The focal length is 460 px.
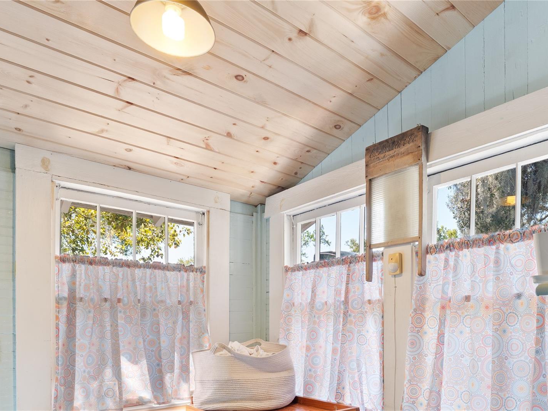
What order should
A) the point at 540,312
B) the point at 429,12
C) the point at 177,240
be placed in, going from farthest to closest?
the point at 177,240, the point at 429,12, the point at 540,312

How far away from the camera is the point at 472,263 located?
2013 mm

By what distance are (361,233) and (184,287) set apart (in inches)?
45.3

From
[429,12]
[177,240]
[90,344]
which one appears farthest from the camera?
[177,240]

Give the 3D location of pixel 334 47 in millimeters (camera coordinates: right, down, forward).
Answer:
(282, -737, 2144)

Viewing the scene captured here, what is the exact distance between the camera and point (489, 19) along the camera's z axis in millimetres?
2162

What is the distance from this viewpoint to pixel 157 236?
2.90 metres

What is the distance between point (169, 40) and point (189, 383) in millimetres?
2072

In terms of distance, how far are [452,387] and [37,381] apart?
1.94 m

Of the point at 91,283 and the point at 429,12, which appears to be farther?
the point at 91,283

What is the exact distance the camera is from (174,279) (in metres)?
2.85

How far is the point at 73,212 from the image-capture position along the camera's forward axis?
2.57 m

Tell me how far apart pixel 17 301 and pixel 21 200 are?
0.50 meters

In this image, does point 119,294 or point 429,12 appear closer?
point 429,12

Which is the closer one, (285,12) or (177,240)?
(285,12)

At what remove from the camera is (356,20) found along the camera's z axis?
2034 millimetres

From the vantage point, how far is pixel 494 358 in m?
1.86

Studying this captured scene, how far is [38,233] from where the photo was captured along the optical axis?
2342 mm

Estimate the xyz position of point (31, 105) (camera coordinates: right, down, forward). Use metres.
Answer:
(-1.13, -0.47, 2.12)

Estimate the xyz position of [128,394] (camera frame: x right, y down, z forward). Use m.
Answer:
(-0.81, 1.05, 2.55)

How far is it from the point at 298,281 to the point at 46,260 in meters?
1.48

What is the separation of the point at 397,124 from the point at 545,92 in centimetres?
83

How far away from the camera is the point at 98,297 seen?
250 centimetres
